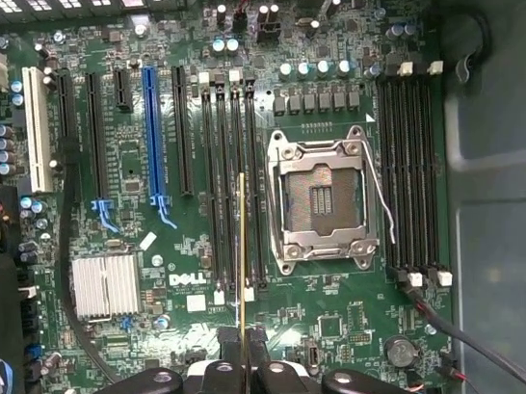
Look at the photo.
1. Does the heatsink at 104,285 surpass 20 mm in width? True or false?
true
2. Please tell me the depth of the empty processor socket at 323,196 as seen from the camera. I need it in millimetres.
roughly 271 mm
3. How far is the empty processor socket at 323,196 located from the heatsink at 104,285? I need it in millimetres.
roughly 169 mm
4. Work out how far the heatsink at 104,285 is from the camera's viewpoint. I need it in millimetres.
roughly 271 mm
